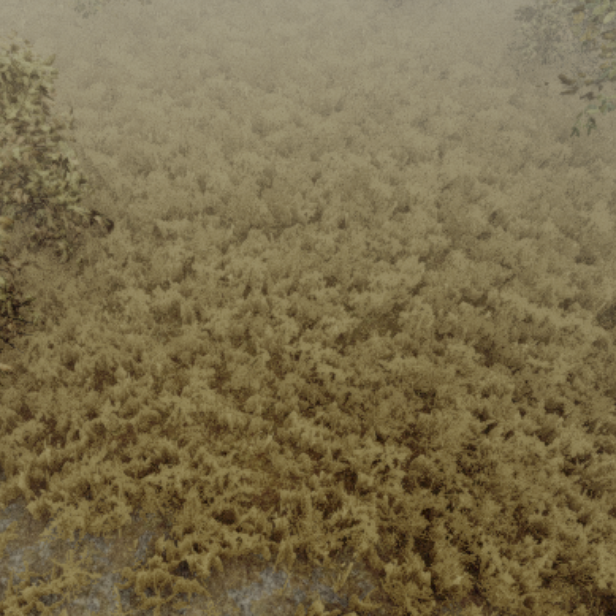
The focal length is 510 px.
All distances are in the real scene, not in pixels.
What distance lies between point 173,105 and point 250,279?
599cm

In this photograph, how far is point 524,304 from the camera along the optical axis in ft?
28.3

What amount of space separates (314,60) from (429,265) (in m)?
7.80

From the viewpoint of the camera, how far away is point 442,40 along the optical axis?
1649 cm

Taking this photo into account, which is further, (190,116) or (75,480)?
(190,116)

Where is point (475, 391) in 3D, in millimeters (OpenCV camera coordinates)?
(2362, 1212, 7633)

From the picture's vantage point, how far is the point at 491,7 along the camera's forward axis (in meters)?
19.5

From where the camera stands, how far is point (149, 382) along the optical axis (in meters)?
6.66

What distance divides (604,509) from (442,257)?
478 centimetres

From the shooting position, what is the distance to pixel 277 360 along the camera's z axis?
765cm

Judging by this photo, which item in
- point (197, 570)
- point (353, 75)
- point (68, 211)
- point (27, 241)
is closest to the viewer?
point (197, 570)

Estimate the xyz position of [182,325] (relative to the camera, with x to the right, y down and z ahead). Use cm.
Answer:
(-190, 26, 742)

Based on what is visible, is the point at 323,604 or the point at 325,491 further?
the point at 325,491

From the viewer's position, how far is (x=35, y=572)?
16.4ft

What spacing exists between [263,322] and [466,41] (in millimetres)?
13359

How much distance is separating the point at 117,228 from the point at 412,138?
7224 mm

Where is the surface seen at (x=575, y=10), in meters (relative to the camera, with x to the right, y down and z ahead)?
(4.84, -5.48, 10.08)

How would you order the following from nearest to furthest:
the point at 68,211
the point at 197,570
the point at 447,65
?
1. the point at 197,570
2. the point at 68,211
3. the point at 447,65

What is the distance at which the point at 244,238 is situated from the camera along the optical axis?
30.7 feet

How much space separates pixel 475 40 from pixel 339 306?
12.4 meters

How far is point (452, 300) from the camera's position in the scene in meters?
9.10

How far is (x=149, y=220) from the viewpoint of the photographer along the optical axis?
8954mm

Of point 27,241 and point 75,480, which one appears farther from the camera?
point 27,241
